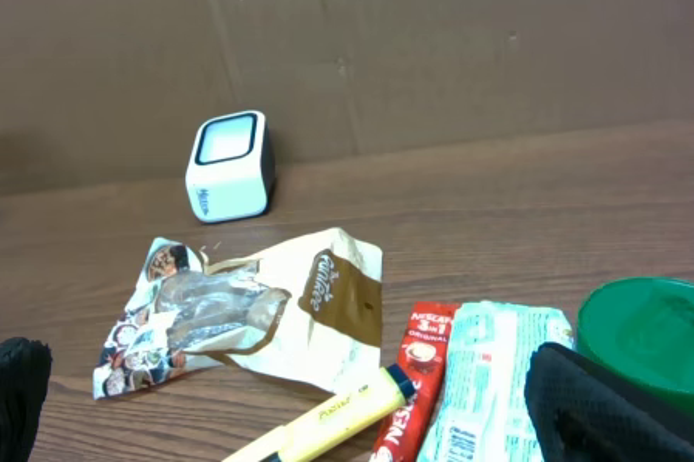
the yellow highlighter @ (302, 439) height off gripper centerline, wrist view ... down: 6.7 in
forward reach from the jaw tips to the yellow highlighter @ (302, 439) ... 4.6 in
